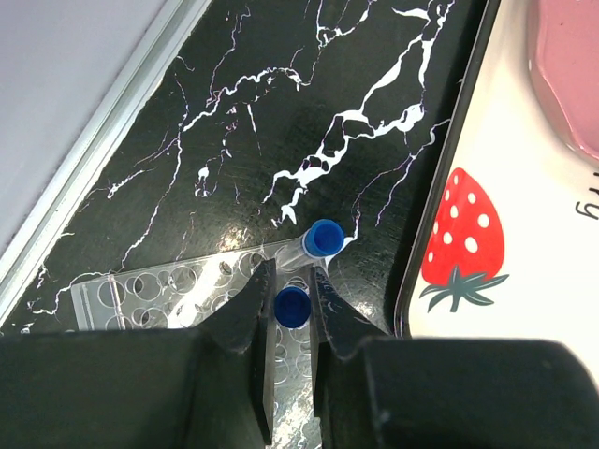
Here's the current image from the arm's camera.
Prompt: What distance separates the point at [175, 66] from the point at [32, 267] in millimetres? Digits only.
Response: 151

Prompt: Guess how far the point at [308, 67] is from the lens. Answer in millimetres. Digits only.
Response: 222

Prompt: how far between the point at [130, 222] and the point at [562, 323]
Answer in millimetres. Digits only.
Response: 273

